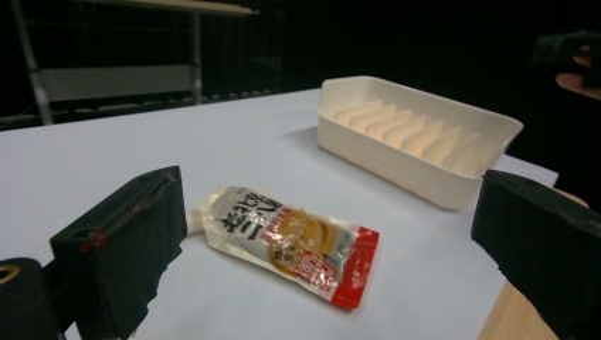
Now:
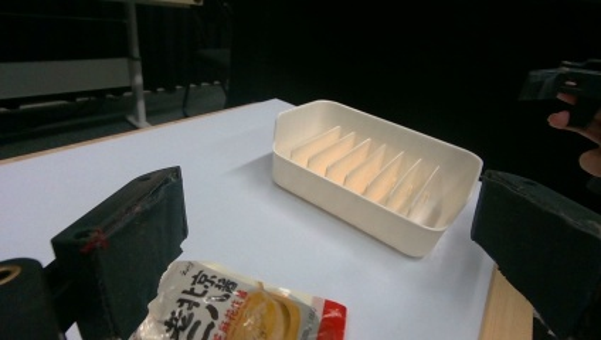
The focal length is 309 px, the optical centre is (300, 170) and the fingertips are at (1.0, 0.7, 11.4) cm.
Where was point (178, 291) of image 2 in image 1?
[234, 202]
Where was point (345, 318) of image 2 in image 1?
[377, 241]
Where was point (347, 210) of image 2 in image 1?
[385, 165]
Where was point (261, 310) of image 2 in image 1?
[302, 223]
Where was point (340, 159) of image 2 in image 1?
[381, 121]
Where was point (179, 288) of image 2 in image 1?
[234, 200]
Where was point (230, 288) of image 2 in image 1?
[276, 205]
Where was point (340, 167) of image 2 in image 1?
[380, 126]
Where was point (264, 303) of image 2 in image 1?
[305, 219]
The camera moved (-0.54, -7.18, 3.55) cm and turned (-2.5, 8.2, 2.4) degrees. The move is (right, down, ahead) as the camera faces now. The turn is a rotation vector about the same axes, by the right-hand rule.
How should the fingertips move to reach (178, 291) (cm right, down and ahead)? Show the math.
In image 1: (234, 202)
Lens distortion: small
Corrected for the turn = (234, 202) rotated by (2.5, -8.2, -2.4) degrees = (188, 193)
Disparity in y = 193 − 291 = -98 px
Pixels from centre = 193 − 170 = 23 px
Depth = (focal length × move down − pixels from centre × move ahead) / disparity = (309 × (-7.18) − 23 × 3.55) / (-98) = (-2218.62 − 81.65) / (-98) = -2300.27 / (-98) = 23.5 cm
Right of the camera ≈ -9.4 cm
Down from the camera ≈ 9.3 cm
Offset = (right, down, depth) − fingertips = (-9.4, 9.3, 23.5) − (1.0, 0.7, 11.4) = (-10.4, 8.6, 12.1) cm
Would the fingertips close on that exact spot? no
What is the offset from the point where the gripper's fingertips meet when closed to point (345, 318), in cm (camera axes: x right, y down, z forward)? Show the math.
In image 1: (377, 241)
Lens distortion: small
Corrected for the turn = (377, 241) rotated by (2.5, -8.2, -2.4) degrees = (333, 223)
Disparity in y = 223 − 318 = -95 px
Pixels from centre = 223 − 170 = 53 px
Depth = (focal length × move down − pixels from centre × move ahead) / disparity = (309 × (-7.18) − 53 × 3.55) / (-95) = (-2218.62 − 188.15) / (-95) = -2406.77 / (-95) = 25.3 cm
Right of the camera = (x − centre x) × depth / focal length = (345 − 300) × 25.3 / 309 = 3.7 cm
Down from the camera = (y − centre y) × depth / focal length = (318 − 170) × 25.3 / 309 = 12.1 cm
Offset = (right, down, depth) − fingertips = (3.7, 12.1, 25.3) − (1.0, 0.7, 11.4) = (2.7, 11.4, 13.9) cm
Would the fingertips close on that exact spot? no
